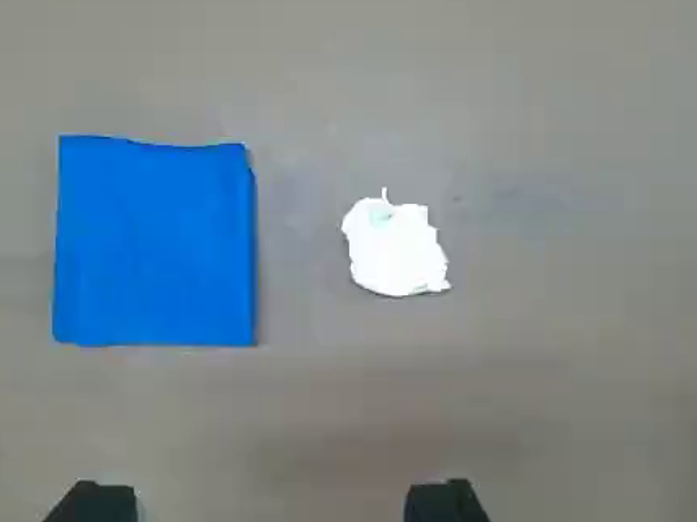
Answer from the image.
Next, the distance between pixel [674, 434] and the tissue @ [395, 247].
32 cm

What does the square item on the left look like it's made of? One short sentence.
It looks like folded fabric.

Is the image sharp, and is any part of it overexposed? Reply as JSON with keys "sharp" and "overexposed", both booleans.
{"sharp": false, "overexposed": true}

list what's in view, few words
folded blue cloth, crumpled white tissue-like item, two dark gripper tips, grey surface

What's the depth of the tissue @ [395, 247] in this frame?
58 cm

Estimate depth: pixel [593, 70].
60 cm

